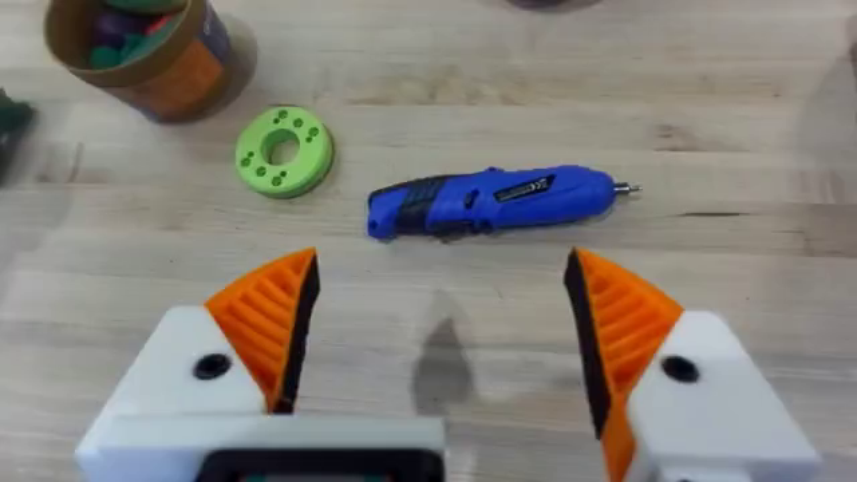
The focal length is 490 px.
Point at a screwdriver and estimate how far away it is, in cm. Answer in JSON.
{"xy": [496, 201], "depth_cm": 39.0}
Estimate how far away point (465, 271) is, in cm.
42.0
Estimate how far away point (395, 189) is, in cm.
41.4
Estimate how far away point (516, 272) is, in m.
0.41
